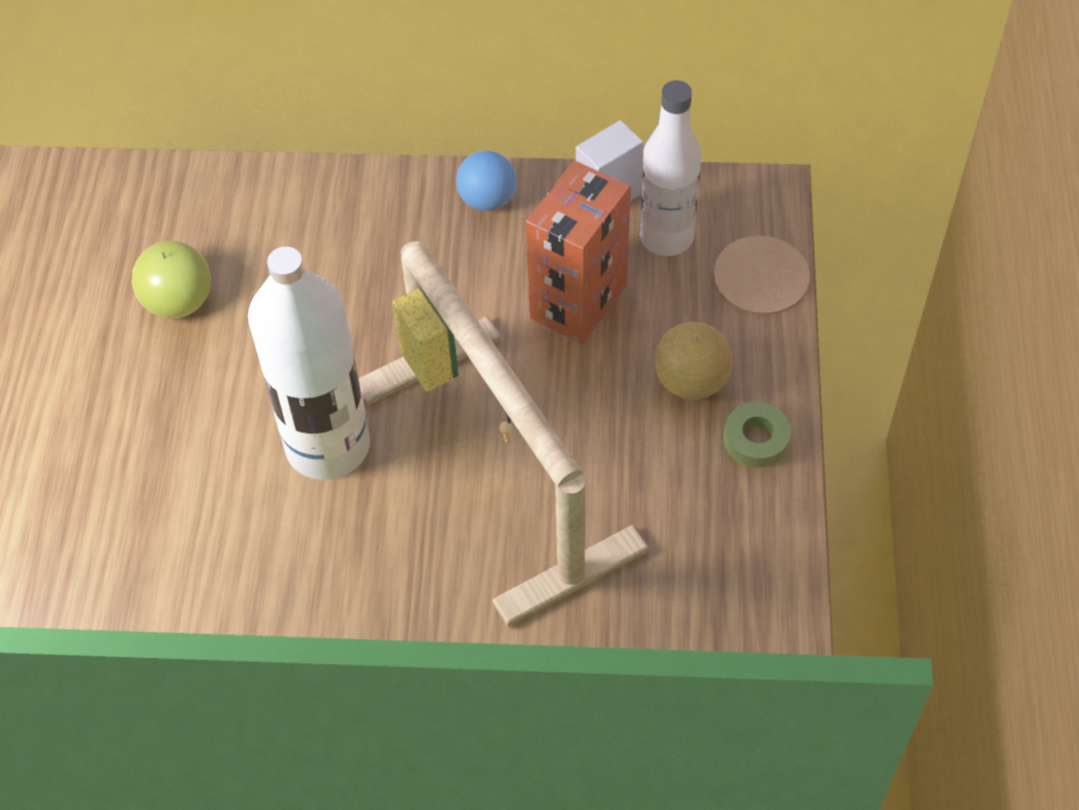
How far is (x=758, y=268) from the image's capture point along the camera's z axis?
1.90m

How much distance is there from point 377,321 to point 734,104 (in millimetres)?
1157

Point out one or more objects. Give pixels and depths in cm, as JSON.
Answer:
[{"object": "bottle", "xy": [671, 175], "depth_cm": 180.5}]

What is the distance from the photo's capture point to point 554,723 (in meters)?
1.30

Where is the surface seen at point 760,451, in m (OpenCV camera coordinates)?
(0.223, 0.047, 1.764)

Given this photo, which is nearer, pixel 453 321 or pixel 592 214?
pixel 453 321

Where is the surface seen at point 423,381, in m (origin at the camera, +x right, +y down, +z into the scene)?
(-0.116, -0.024, 1.739)

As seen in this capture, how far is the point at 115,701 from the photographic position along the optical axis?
1308 millimetres

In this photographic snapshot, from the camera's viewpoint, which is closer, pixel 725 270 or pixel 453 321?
pixel 453 321

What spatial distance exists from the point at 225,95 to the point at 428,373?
1.32 metres

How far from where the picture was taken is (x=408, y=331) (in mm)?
1695

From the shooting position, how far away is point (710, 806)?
1.44 metres

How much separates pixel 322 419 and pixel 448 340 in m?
0.14

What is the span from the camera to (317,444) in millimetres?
1718

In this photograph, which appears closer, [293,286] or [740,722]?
[740,722]

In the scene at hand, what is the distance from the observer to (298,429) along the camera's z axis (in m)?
1.70

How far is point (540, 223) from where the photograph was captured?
173.5 cm
